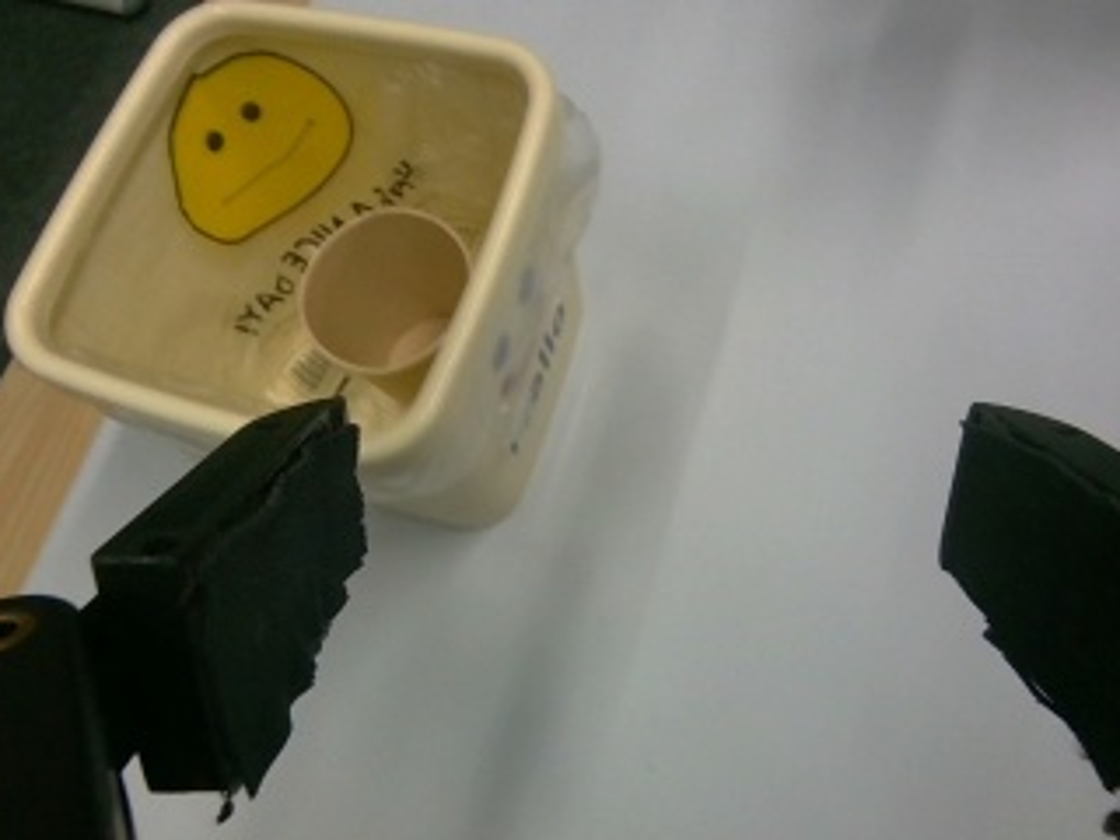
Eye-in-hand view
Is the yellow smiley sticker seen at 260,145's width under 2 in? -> no
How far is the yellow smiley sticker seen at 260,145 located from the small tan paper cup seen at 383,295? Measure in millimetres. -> 80 mm
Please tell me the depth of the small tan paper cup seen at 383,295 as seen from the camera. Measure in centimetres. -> 35.0 cm
